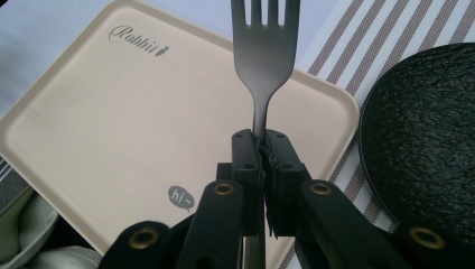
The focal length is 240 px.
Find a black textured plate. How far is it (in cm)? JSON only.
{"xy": [416, 138], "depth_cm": 22.3}
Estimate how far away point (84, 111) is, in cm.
30.8
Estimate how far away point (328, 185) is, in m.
0.07
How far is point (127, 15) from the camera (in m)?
0.35
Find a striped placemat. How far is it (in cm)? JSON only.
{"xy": [374, 31], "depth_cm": 27.8}
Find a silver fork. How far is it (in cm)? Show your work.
Position in the image: (264, 43)
Edge pixels: (236, 69), (291, 69)
Span in pixels = 291 − 236 = 55 px
True span ≈ 2.2 cm
Depth = focal length × true span ÷ span in pixels = 240 × 2.2 ÷ 55 = 9.6 cm
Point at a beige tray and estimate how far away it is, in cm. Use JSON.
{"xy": [118, 130], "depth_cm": 29.0}
